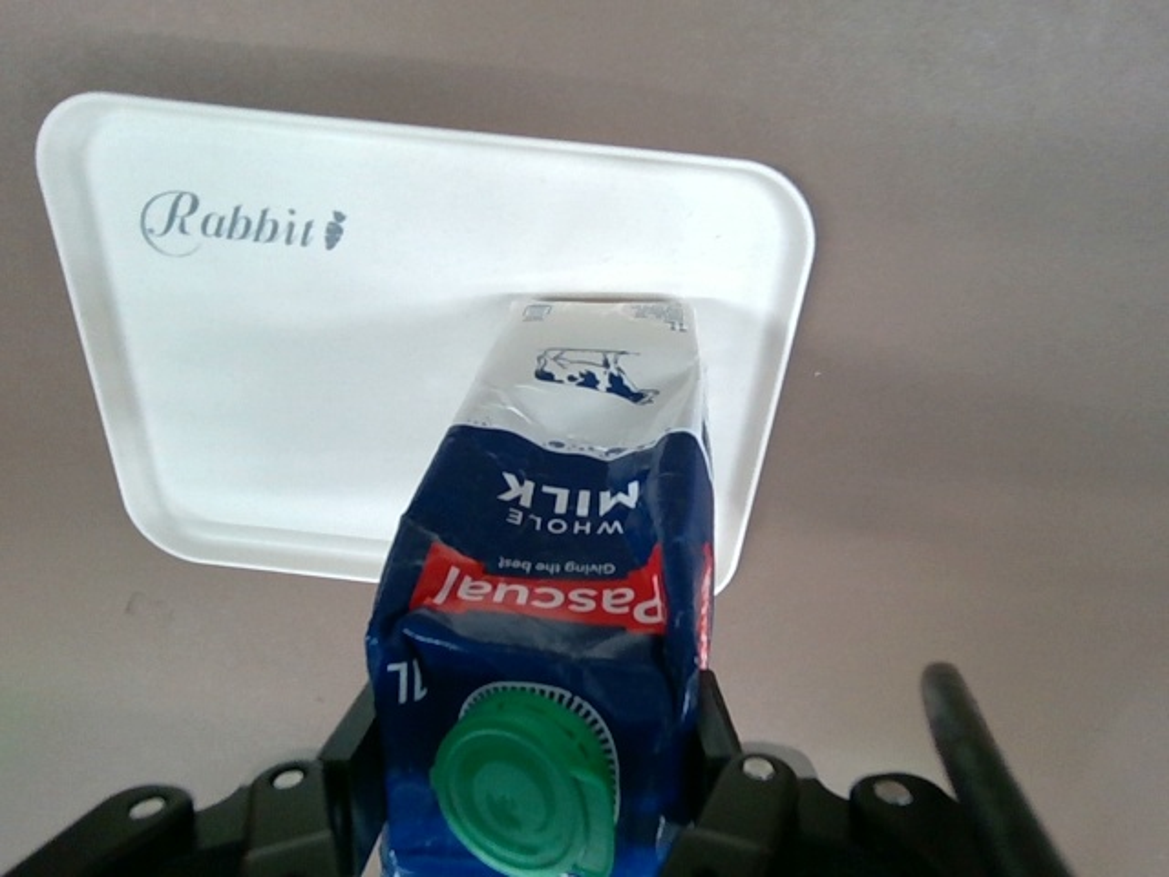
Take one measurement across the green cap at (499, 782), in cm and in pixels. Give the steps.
True span ≈ 3.3 cm
Endpoints: (431, 782), (612, 782)
Span in pixels = 612 - 431 = 181 px
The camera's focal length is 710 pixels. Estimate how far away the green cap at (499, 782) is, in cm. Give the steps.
Depth = focal length · true span / span in pixels = 710 · 3.3 / 181 = 12.9 cm
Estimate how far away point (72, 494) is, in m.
0.359
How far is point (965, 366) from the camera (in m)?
0.308
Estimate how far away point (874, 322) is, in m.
0.300
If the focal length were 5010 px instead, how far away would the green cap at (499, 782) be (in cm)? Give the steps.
Depth = focal length · true span / span in pixels = 5010 · 3.3 / 181 = 91.3 cm
